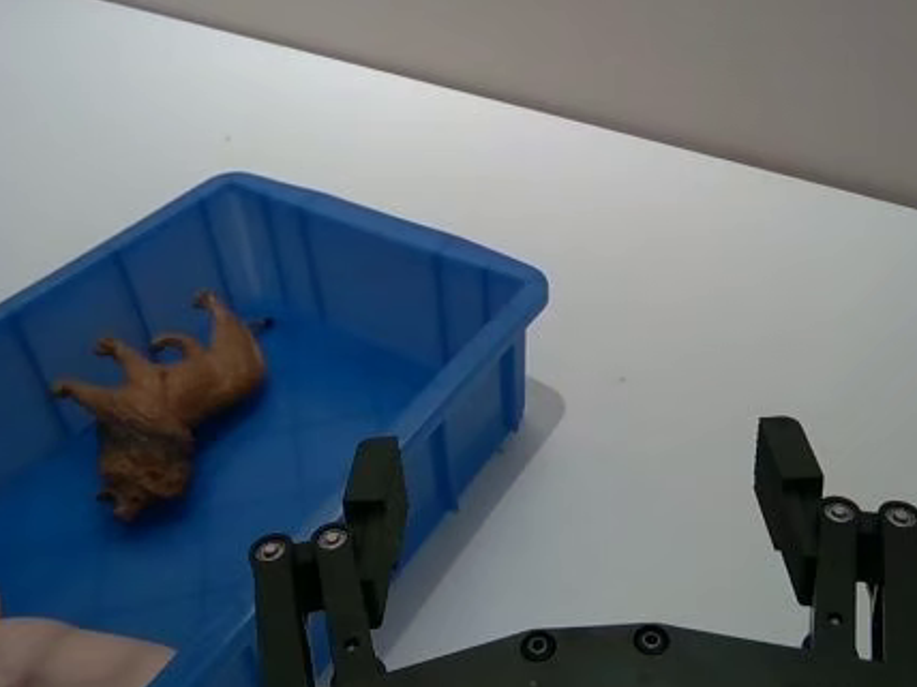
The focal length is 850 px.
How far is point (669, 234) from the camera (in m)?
0.479
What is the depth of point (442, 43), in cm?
62.0
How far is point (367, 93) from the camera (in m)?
0.622
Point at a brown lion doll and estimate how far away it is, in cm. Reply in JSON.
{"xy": [161, 399], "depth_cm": 33.0}
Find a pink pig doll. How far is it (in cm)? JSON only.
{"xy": [37, 666], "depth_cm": 23.9}
